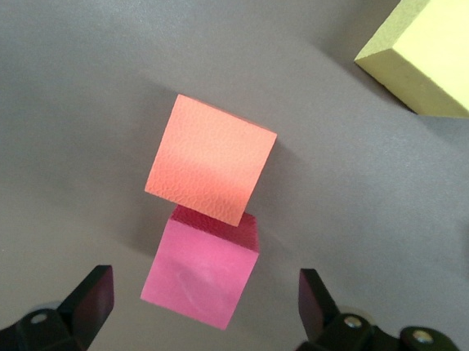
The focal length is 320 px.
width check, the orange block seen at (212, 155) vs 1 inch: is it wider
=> Yes
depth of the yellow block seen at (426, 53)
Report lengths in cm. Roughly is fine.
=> About 17 centimeters.
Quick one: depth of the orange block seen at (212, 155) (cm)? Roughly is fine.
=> 18 centimeters from the camera.
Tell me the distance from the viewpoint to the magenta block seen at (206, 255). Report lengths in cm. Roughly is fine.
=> Roughly 19 centimeters.
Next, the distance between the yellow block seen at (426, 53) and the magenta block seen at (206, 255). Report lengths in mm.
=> Just about 168 millimeters.
